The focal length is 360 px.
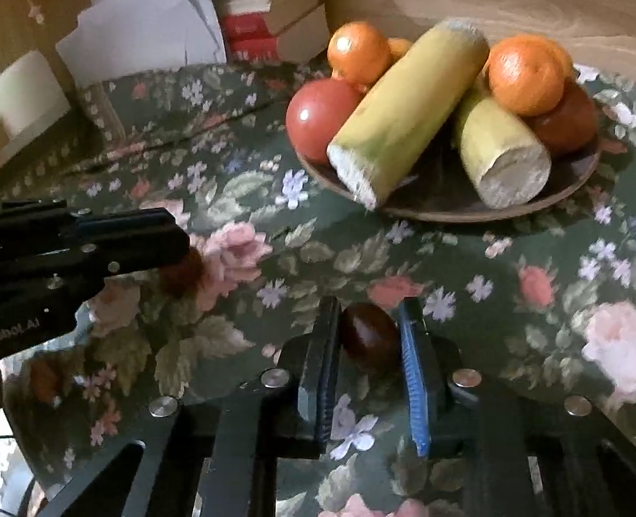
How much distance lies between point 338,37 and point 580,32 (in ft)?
0.813

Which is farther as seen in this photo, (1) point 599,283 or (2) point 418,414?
(1) point 599,283

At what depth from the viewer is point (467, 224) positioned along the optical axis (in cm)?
16.5

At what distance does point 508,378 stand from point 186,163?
0.250 metres

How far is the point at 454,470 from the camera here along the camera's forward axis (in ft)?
0.326

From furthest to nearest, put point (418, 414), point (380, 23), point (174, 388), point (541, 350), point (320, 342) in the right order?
point (380, 23)
point (174, 388)
point (541, 350)
point (320, 342)
point (418, 414)

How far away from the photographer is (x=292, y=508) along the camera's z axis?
10.4 cm

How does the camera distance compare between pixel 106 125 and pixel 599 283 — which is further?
pixel 106 125

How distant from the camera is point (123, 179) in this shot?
0.259 metres

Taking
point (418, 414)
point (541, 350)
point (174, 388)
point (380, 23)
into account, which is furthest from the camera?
point (380, 23)

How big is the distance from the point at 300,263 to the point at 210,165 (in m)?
0.122

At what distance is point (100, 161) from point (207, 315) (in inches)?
8.89

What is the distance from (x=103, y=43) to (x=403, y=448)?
1.529ft

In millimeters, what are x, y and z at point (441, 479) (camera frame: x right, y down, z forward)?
(37, 74, 99)

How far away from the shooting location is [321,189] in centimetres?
20.6

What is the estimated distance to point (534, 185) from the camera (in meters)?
0.136

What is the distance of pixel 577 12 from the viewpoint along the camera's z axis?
7.96 inches

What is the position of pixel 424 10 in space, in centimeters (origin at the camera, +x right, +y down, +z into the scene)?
(9.9, -24.4, 28.8)

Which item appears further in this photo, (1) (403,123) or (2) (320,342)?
(1) (403,123)

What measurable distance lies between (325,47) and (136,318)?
341mm

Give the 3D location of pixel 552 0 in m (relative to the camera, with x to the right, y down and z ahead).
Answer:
(0.200, -0.225, 0.209)

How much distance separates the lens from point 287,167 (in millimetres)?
222

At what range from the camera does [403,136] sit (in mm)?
142
